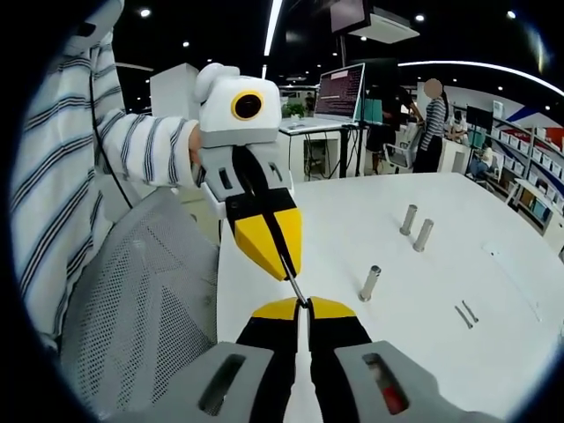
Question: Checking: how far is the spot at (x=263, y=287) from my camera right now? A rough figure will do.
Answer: 26 cm

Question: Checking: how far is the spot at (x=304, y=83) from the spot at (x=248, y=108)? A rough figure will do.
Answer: 575 cm

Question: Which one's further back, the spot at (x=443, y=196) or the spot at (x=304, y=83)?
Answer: The spot at (x=304, y=83)

